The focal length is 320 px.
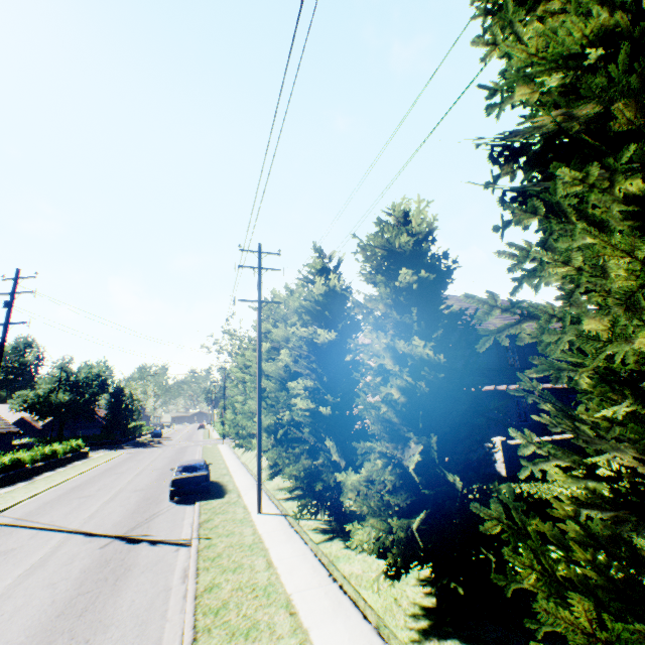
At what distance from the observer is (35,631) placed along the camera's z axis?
21.1 feet

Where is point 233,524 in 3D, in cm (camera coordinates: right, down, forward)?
(-325, 736, 1174)

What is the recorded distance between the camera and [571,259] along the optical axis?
2.78 m

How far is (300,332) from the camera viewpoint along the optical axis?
42.1ft

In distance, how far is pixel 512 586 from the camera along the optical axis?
303 centimetres

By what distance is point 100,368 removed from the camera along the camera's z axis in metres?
52.6

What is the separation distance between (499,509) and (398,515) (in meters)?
3.56

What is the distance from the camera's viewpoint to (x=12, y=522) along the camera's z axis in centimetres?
1371

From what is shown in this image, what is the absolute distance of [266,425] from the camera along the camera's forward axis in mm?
16203

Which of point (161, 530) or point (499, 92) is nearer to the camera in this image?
point (499, 92)

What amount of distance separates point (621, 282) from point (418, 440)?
4646 millimetres

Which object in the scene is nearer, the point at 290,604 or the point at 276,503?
the point at 290,604

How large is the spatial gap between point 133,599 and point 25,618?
6.75ft

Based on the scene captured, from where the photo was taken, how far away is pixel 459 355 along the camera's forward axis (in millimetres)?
7043

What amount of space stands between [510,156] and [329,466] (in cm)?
1031

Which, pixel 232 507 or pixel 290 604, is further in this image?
pixel 232 507

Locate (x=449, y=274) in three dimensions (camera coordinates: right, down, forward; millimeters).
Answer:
(3045, -1143, 7703)

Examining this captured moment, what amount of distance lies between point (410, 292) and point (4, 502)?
76.2 ft

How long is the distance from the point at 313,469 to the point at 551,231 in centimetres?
995

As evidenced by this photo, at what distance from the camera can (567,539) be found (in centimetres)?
292

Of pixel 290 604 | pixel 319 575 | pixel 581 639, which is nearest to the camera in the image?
pixel 581 639

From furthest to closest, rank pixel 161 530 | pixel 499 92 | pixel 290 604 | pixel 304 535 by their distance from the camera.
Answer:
1. pixel 161 530
2. pixel 304 535
3. pixel 290 604
4. pixel 499 92

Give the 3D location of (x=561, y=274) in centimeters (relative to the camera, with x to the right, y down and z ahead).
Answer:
(254, -51, 342)
